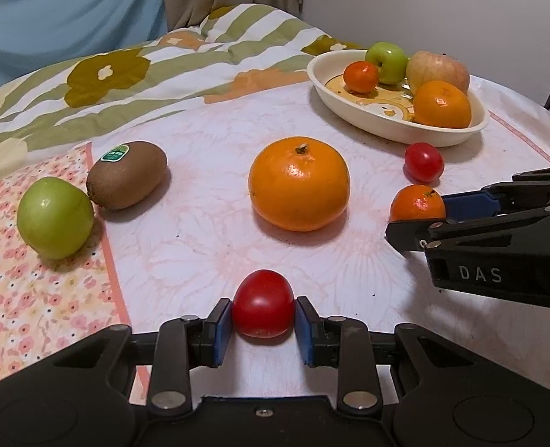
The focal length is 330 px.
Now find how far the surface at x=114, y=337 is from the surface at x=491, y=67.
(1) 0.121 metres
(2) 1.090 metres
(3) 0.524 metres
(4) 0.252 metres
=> 2
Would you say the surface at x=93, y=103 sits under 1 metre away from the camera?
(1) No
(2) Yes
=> 2
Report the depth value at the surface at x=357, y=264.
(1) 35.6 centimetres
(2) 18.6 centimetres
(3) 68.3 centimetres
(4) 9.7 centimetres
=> 2
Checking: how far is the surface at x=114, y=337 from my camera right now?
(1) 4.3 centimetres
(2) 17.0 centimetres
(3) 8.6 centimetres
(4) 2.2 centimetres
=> 3
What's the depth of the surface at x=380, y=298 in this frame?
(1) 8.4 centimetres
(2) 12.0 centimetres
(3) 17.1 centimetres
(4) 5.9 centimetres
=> 3
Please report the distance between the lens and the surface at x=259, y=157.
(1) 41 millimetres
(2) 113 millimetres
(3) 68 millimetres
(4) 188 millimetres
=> 4
